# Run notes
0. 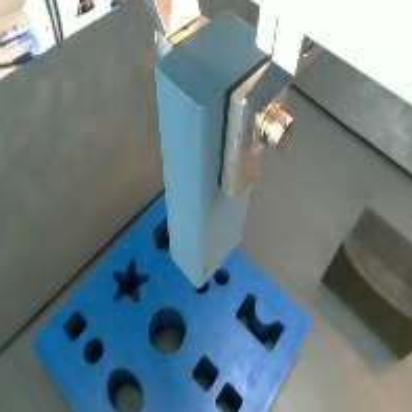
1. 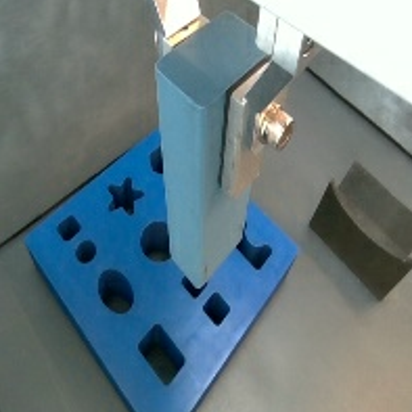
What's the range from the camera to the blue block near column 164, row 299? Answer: approx. 13.6 in
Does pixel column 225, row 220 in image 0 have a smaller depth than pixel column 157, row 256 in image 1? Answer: yes
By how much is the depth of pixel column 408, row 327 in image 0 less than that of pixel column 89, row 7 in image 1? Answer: 2.5 in
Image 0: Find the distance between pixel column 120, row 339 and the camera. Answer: approx. 14.2 in
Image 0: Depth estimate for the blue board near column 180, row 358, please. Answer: approx. 13.9 in
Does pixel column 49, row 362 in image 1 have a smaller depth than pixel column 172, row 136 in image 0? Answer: no
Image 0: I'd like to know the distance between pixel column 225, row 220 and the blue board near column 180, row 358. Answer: approx. 8.7 in
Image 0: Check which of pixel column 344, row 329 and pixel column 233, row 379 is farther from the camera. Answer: pixel column 344, row 329
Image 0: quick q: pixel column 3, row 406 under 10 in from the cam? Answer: no
